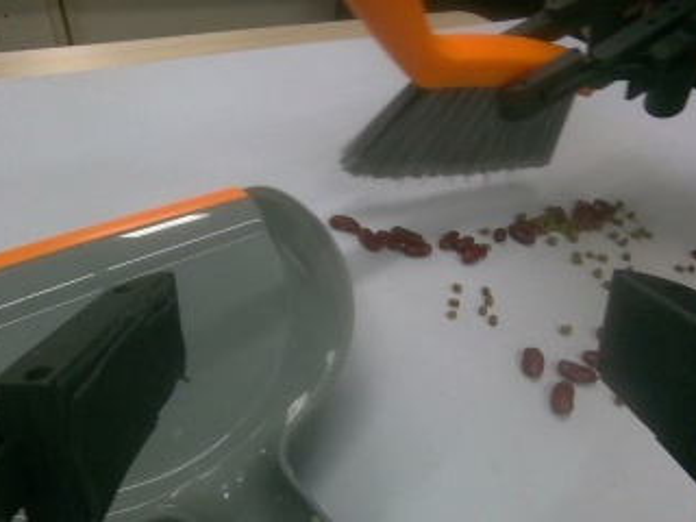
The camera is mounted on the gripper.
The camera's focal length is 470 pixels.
Quick check: how far is pixel (288, 368) from pixel (590, 53)? (in m)
=> 0.191 m
Could you figure out which of pixel (677, 92) and pixel (288, 368) is farther away?
=> Pixel (677, 92)
Give an estimate of the distance between pixel (353, 266) and pixel (677, 92). (in m)
=> 0.211 m
Work out how far pixel (542, 370) is from the camera's viewpoint. (in m)
=> 0.202 m
how far pixel (542, 370) from pixel (329, 496)
(in m)
=> 0.106 m
Please report the distance between the lens and pixel (590, 53). (in m)
=> 0.211 m
